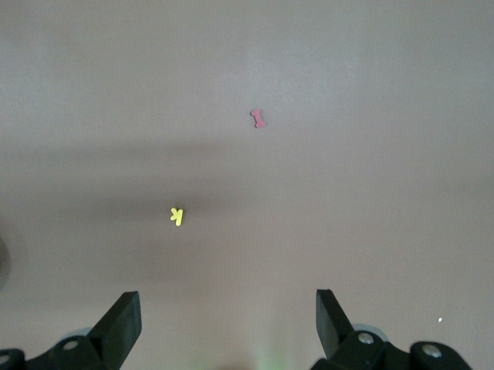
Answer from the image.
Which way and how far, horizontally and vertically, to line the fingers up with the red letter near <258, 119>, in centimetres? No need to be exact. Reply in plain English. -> You'd go 3 cm right and 14 cm up.
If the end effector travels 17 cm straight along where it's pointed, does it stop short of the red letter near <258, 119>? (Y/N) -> Y
